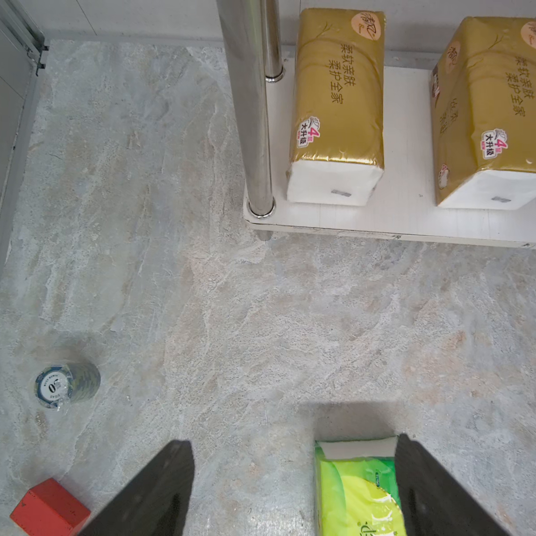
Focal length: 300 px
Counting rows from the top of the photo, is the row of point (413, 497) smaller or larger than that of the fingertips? The row number is larger for point (413, 497).
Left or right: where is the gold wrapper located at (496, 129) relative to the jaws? That's right.
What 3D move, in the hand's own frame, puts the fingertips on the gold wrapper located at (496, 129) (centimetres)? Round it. The gripper should go 17 cm right, 8 cm up and 22 cm forward.
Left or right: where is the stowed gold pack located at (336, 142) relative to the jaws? That's right.
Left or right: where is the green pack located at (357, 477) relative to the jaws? That's right.
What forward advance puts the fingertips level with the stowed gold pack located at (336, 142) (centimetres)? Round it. Around 21 cm forward.
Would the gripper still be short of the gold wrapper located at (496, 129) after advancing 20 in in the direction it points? no
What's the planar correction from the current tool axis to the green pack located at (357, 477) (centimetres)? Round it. To line the gripper up with the green pack located at (357, 477) in its own frame, it should move 5 cm right and 18 cm down.
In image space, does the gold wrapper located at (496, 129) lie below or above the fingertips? In the camera image, the gold wrapper located at (496, 129) is above the fingertips.
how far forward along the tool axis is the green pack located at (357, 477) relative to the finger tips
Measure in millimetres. About 103 mm, forward only.
